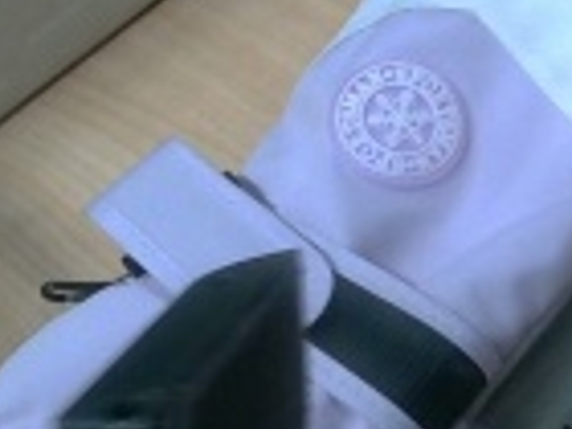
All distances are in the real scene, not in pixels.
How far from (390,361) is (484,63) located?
75 mm

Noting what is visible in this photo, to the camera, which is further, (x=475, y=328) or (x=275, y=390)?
(x=475, y=328)

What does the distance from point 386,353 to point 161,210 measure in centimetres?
6.5

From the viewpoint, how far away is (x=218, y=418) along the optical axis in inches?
3.03

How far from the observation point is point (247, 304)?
0.088 metres

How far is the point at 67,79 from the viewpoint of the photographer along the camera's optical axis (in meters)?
0.390

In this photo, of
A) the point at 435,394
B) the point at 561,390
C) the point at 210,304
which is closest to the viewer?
the point at 210,304

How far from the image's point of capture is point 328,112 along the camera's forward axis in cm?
20.3

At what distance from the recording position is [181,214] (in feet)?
0.663

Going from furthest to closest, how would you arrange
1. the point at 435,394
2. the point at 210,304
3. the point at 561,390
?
the point at 561,390 → the point at 435,394 → the point at 210,304

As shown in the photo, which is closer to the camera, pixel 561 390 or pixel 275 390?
pixel 275 390

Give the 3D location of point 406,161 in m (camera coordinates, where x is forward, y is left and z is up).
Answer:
(0.192, -0.026, 0.011)

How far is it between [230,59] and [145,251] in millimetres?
173

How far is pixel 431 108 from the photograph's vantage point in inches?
7.69

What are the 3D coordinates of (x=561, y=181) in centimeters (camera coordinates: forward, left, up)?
(17.9, -5.7, 0.7)

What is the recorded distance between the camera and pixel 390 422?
158mm

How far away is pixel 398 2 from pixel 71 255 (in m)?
0.156

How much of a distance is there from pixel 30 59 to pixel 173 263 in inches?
8.23

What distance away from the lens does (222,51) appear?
0.363 metres

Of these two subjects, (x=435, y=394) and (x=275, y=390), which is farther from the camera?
(x=435, y=394)

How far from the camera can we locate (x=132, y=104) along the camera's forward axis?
364 millimetres

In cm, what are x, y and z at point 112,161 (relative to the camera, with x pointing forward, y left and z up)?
(34.7, 5.9, 1.8)
